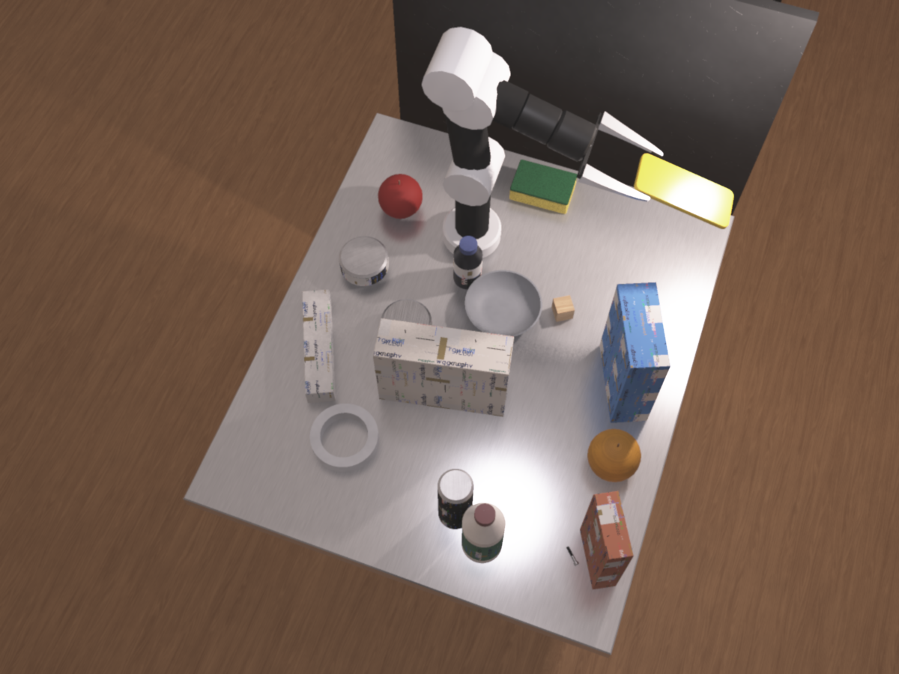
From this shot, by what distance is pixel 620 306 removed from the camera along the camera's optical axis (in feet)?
4.999

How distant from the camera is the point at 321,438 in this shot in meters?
1.644

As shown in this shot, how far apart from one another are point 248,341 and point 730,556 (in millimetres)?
1350

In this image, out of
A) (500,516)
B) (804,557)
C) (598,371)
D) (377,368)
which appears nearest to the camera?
(500,516)

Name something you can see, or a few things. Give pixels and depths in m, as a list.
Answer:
- cube [562, 308]: 1.722 m
- can [363, 260]: 1.758 m

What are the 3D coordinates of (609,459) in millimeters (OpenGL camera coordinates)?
(243, -186, -1555)

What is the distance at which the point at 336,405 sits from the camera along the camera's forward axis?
5.401ft

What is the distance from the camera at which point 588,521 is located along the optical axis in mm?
1493

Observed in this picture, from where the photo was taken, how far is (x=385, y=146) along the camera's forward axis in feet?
6.280

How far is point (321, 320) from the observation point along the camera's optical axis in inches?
67.07

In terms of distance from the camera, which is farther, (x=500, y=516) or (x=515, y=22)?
(x=515, y=22)

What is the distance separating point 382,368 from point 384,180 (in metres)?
0.400

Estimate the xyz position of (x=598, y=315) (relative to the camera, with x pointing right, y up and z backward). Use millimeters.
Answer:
(255, 36, -1749)

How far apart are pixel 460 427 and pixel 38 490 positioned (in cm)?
139.4

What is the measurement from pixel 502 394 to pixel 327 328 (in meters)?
0.322

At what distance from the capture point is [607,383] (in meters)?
1.662

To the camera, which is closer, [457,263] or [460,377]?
[460,377]

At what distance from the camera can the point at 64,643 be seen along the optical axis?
2380 millimetres
